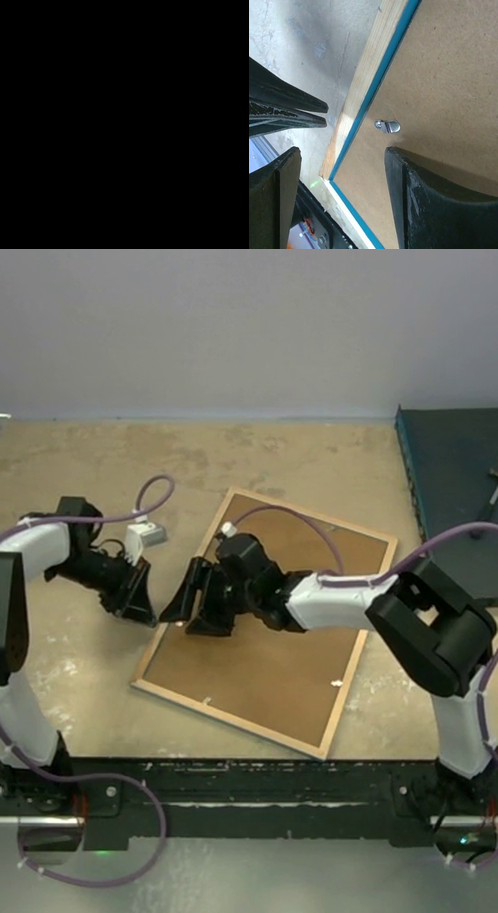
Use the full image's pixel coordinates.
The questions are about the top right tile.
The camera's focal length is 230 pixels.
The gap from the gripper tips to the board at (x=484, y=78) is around 3.6 inches.
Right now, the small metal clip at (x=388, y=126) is 1.3 inches from the gripper tips.
